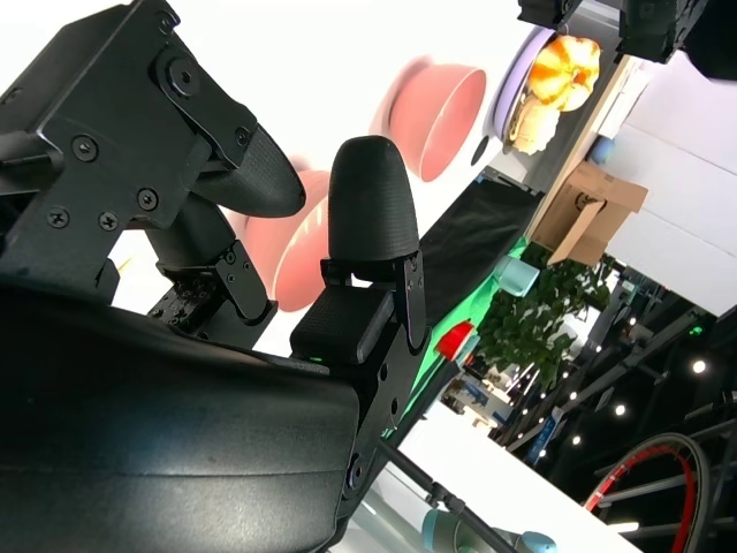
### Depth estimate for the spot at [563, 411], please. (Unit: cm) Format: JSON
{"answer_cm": 497}

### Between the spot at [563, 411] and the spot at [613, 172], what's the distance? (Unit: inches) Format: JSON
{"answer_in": 139}

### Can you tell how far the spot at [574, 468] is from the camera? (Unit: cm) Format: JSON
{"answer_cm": 479}

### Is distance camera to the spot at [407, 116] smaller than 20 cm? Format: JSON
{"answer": false}

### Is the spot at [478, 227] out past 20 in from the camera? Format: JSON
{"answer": true}

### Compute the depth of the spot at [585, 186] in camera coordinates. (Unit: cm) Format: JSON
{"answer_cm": 198}

